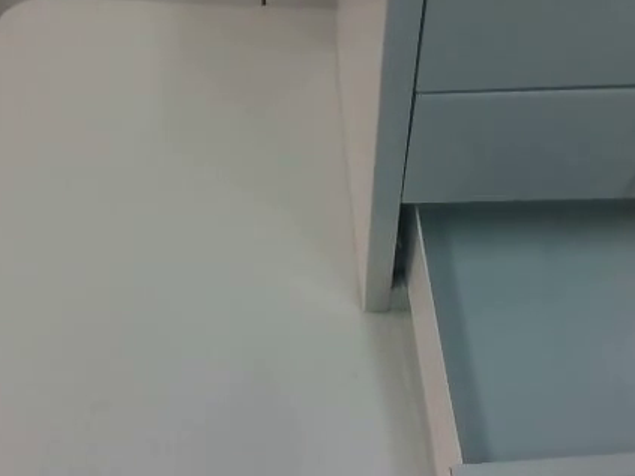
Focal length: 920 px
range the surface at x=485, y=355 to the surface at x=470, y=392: 1.1 in.
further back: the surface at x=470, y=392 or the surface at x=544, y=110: The surface at x=470, y=392.
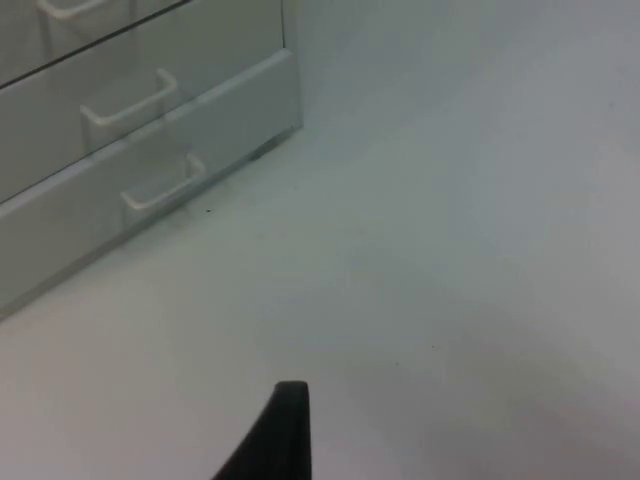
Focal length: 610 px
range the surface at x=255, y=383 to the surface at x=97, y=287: 6.3 in.
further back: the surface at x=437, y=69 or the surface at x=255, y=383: The surface at x=437, y=69.
